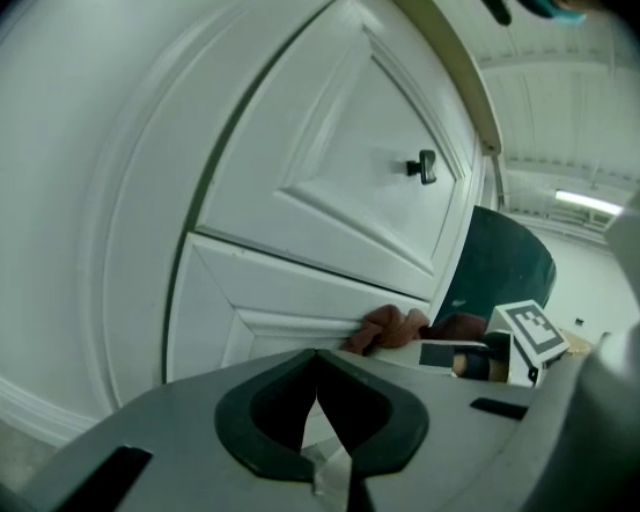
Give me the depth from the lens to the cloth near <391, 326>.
14.4 centimeters
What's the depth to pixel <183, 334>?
7.0 centimeters
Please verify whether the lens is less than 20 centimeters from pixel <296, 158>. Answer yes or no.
yes
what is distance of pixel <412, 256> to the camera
16.8 centimeters
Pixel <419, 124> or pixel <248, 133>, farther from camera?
pixel <419, 124>
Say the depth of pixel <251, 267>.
8.3 centimeters
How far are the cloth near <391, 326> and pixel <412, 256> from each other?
7.3 centimeters
